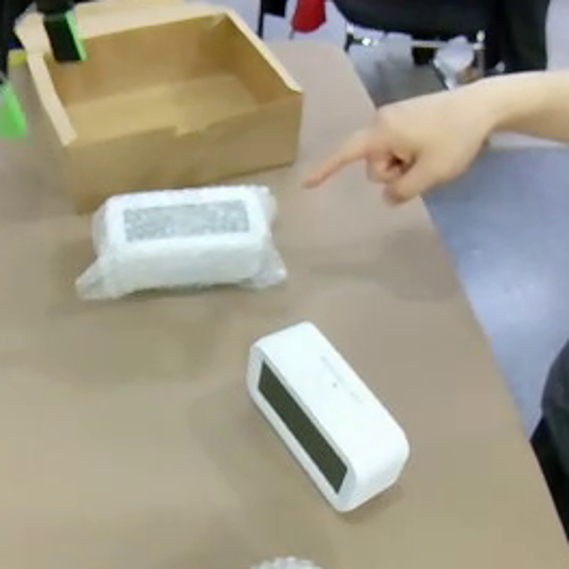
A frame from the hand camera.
**To stack the bare white clock at column 328, row 412 on top of the bubble-wrapped clock at column 184, row 240, which way across the picture must the bare white clock at column 328, row 412 be moved, left or right?**
left

**From the camera's viewpoint, on which side of the bubble-wrapped clock at column 184, row 240 is the bare white clock at column 328, row 412 located: right or left?**
right

**If the items were listed from top to bottom as they appear in the image, would the bubble-wrapped clock at column 184, row 240 come before the bare white clock at column 328, row 412?**
yes

